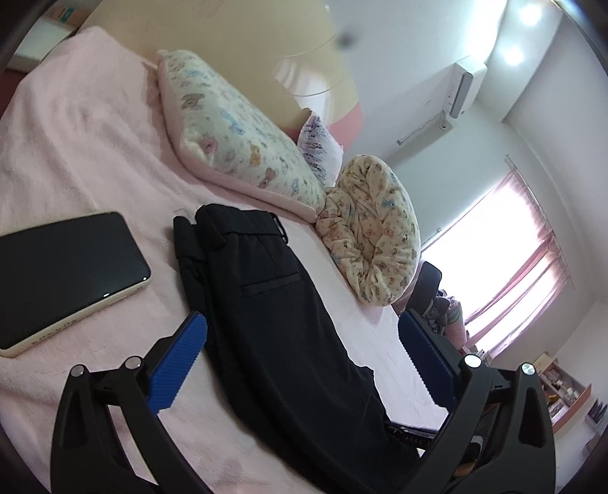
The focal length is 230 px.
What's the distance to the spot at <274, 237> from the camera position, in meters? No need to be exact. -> 0.31 meters
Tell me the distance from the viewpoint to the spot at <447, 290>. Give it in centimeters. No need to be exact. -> 216 centimeters
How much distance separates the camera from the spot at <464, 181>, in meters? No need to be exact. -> 2.15 meters
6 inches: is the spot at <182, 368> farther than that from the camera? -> Nope
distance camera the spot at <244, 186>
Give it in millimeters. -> 389 millimeters
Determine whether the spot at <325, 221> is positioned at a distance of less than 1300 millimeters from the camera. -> Yep
